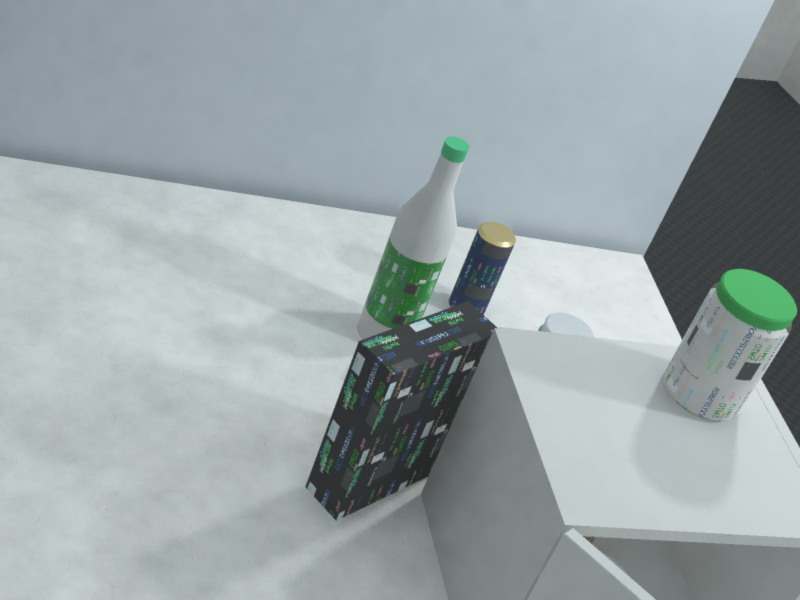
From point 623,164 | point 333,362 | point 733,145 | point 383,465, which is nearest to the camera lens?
point 383,465

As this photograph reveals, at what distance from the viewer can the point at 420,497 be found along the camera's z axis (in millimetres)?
1521

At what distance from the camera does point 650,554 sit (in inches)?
60.64

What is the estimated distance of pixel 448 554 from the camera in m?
1.427

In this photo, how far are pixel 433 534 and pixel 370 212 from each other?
62.7 centimetres

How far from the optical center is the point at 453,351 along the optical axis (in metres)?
1.382

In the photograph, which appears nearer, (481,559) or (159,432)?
(481,559)

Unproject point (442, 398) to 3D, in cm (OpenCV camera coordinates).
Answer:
(4.6, 10.7, 143.7)

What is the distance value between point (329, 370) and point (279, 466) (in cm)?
18.9

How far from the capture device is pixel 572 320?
166.2cm

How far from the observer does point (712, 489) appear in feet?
4.194

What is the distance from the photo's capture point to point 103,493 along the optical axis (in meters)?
1.387

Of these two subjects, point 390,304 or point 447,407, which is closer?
point 447,407

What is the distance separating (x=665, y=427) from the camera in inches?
52.42

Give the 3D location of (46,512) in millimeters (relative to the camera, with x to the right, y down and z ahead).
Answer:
(-359, 216, 1346)

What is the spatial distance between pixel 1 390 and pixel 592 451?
2.137 feet

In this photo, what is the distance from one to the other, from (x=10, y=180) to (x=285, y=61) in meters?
0.396
